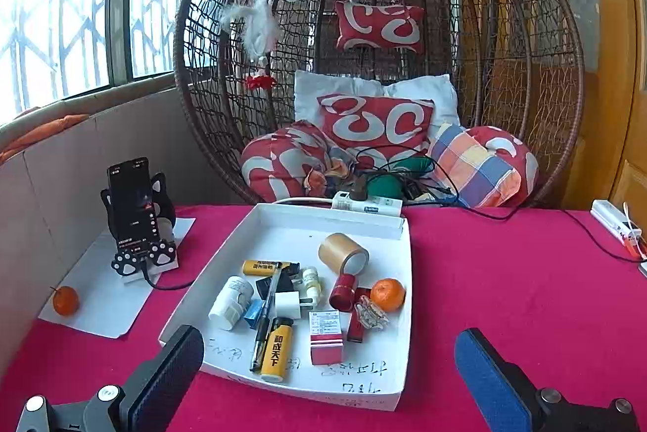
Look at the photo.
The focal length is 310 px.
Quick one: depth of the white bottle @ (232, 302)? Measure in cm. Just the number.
33.9

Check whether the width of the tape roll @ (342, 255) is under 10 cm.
yep

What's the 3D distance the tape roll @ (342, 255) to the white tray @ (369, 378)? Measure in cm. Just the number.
15.8

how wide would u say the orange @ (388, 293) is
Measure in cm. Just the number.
4.0

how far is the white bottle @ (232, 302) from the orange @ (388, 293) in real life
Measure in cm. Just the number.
18.2

